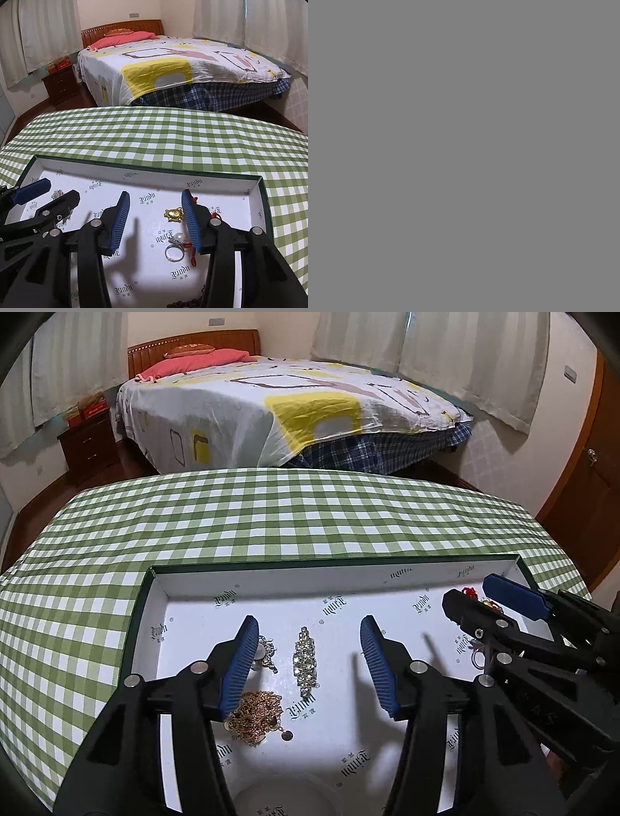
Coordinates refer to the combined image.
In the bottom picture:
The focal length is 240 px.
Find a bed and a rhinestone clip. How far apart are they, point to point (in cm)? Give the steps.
Bed: pixel (279, 405), depth: about 29.4 cm
Rhinestone clip: pixel (305, 661), depth: about 13.9 cm
Difference in the image plane: about 29.3 cm
Depth difference = 29.4 - 13.9 = 15.5 cm
Distance = sqrt(difference in the image plane^2 + depth difference^2) = sqrt(29.3^2 + 15.5^2) = 33.1 cm
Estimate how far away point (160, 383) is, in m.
0.697
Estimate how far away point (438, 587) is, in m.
0.183
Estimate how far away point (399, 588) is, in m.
0.178
